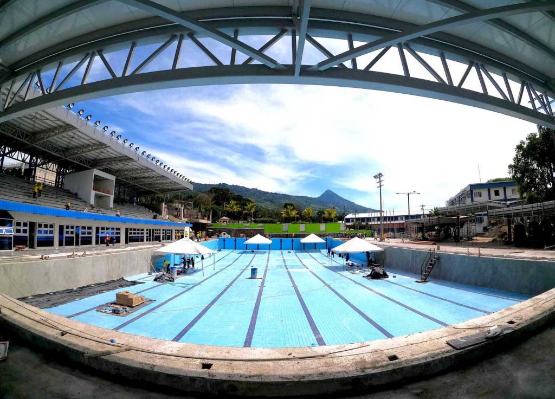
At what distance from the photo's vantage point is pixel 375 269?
14.0 m

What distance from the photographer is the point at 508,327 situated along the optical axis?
2.81 metres

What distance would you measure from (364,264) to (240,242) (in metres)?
18.1

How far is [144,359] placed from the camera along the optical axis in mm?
2293

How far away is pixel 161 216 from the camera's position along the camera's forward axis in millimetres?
36062

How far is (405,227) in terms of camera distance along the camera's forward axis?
4662 cm

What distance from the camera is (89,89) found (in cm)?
493

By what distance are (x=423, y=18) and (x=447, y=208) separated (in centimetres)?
3198

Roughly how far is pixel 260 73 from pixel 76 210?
20.1 metres

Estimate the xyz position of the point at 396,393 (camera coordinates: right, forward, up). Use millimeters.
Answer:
(1001, 1967, -1634)

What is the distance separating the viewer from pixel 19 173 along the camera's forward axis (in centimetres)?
2756

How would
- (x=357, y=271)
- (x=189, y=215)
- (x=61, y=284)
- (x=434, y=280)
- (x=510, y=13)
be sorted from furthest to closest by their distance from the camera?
(x=189, y=215) > (x=357, y=271) > (x=434, y=280) > (x=61, y=284) > (x=510, y=13)

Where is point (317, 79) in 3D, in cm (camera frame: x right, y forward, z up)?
(74, 431, 221)

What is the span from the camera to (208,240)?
3142cm

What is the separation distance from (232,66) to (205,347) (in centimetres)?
446

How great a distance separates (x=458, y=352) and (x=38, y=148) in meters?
27.7

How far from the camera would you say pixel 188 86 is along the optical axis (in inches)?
187

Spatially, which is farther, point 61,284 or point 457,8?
point 61,284

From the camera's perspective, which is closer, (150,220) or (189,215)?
(150,220)

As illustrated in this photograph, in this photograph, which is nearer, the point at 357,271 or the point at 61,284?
the point at 61,284

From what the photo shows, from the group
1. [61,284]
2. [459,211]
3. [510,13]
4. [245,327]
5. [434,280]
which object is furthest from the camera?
[459,211]

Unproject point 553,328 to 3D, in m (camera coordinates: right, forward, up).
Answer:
(3.52, 2.98, -1.65)

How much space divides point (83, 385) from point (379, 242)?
2422cm
